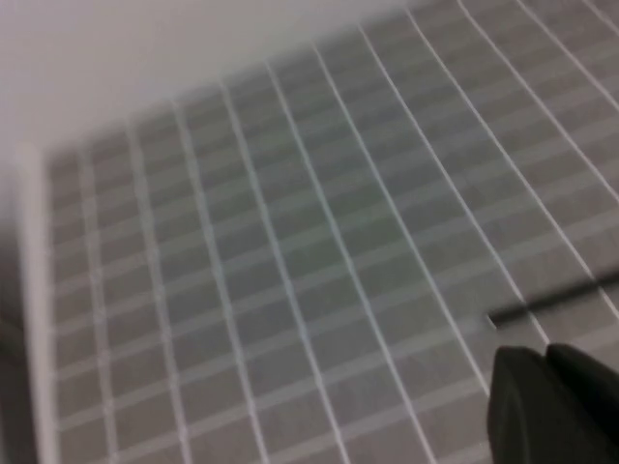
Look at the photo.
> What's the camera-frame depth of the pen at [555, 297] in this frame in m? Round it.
0.40 m
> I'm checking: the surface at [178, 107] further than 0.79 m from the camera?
nope
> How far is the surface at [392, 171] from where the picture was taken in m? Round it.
0.48 m
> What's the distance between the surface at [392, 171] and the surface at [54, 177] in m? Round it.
0.30 m
